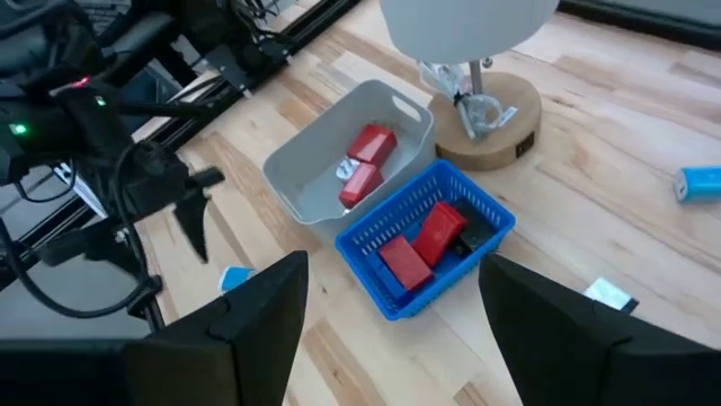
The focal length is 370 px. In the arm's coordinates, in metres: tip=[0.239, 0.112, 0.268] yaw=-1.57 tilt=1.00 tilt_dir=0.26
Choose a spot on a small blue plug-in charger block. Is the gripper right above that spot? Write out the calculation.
Small blue plug-in charger block: pixel (696, 185)
Where the gripper would land: (485, 387)
Error right in the image ≈ 0.216 m
Error up in the image ≈ 0.155 m
Image right, in the arm's axes = (cos(yaw), sin(yaw)) = (cos(-1.57), sin(-1.57)) = (0.001, -1.000)
Image up, in the arm's axes = (-sin(yaw), cos(yaw)) = (1.000, 0.001)
Move = error right × image right + error up × image up = 0.216 × (0.001, -1.000) + 0.155 × (1.000, 0.001) = (0.155, -0.216) m
Goal = tip + move = (0.239, 0.112) + (0.155, -0.216) = (0.394, -0.104) m
Length of the move = √(0.155² + (-0.216)²) = 0.266 m
Lined up (within 0.02 m)? 0.266 ≥ 0.02, so no
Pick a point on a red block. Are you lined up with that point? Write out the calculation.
Red block: pixel (401, 258)
Where the gripper would land: (485, 387)
Error right in the image ≈ -0.066 m
Error up in the image ≈ 0.128 m
Image right, in the arm's axes = (cos(yaw), sin(yaw)) = (cos(-1.57), sin(-1.57)) = (0.001, -1.000)
Image up, in the arm's axes = (-sin(yaw), cos(yaw)) = (1.000, 0.001)
Move = error right × image right + error up × image up = -0.066 × (0.001, -1.000) + 0.128 × (1.000, 0.001) = (0.128, 0.066) m
Goal = tip + move = (0.239, 0.112) + (0.128, 0.066) = (0.367, 0.178) m
Length of the move = √(0.128² + 0.066²) = 0.144 m
Lined up (within 0.02 m)? 0.144 ≥ 0.02, so no
